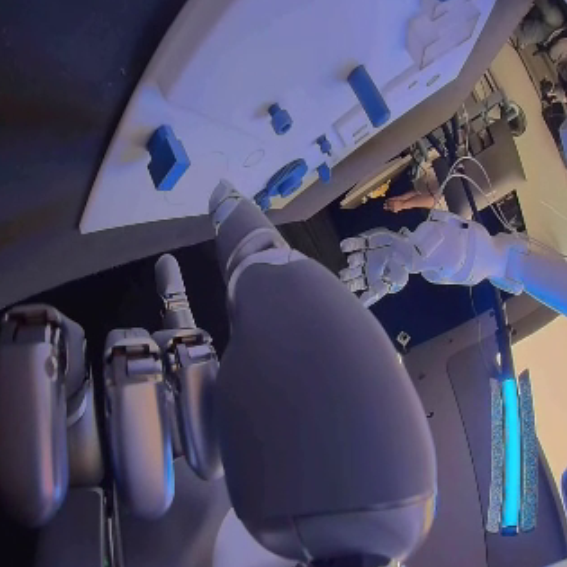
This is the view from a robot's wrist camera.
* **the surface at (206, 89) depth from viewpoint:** 0.098 m
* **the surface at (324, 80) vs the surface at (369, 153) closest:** the surface at (324, 80)
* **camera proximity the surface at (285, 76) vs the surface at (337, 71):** the surface at (285, 76)
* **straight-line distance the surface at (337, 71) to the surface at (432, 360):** 2.883 m
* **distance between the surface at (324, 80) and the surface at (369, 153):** 0.406 m
